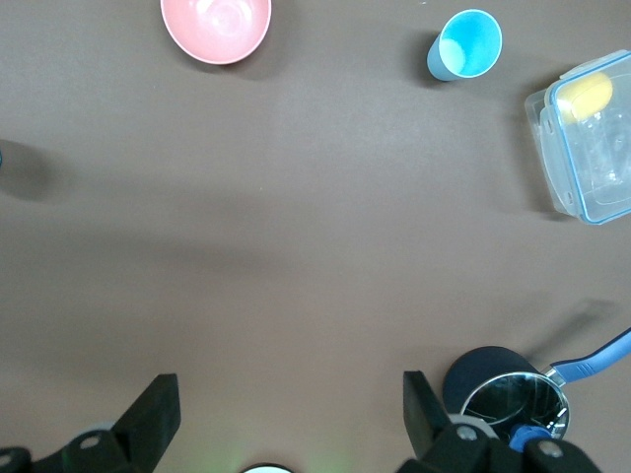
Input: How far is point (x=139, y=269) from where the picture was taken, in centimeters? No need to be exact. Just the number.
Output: 59
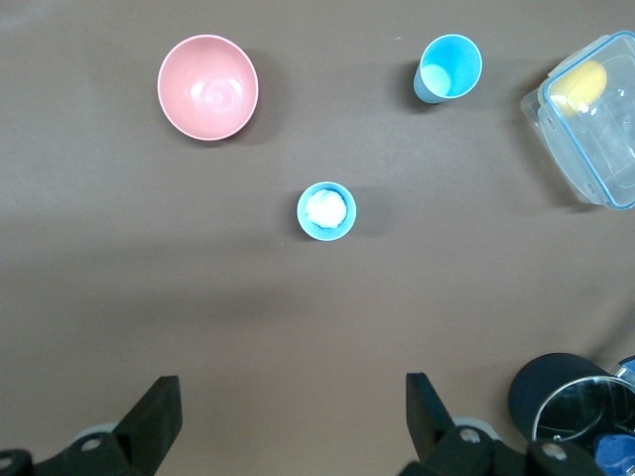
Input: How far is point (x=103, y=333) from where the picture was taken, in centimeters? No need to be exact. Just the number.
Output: 61
